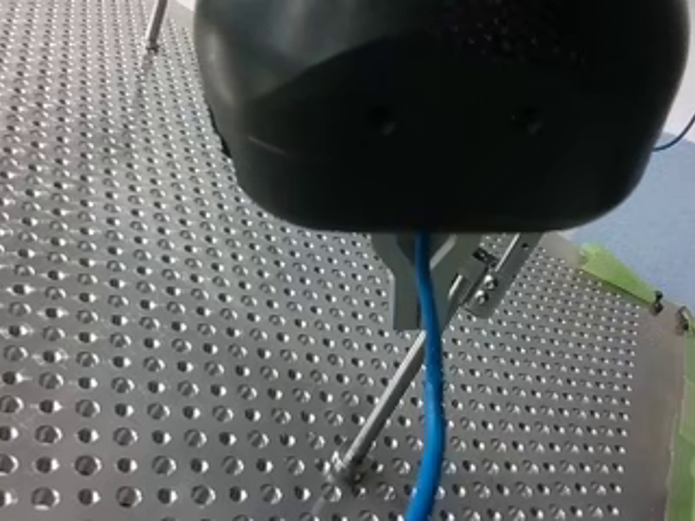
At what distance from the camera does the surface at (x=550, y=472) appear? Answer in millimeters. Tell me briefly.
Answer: Close to 359 mm.
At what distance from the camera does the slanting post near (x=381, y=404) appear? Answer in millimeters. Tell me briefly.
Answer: Close to 283 mm.
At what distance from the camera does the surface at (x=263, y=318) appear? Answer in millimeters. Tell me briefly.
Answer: Close to 369 mm.
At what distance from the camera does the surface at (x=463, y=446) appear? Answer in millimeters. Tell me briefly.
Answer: Close to 349 mm.
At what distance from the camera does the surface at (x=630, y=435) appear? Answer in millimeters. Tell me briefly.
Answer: Close to 424 mm.
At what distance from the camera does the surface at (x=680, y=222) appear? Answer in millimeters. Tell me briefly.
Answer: Close to 847 mm.
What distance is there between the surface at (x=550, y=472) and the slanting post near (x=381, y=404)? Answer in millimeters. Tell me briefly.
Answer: Estimated: 136 mm.
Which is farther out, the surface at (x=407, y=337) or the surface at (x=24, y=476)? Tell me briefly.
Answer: It's the surface at (x=407, y=337).
